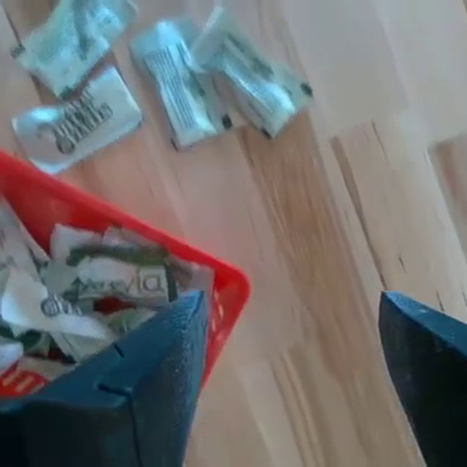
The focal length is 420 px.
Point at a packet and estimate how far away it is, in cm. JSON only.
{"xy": [195, 109], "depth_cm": 21.2}
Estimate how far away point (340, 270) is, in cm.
22.0
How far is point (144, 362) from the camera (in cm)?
6.8
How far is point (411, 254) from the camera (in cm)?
22.1
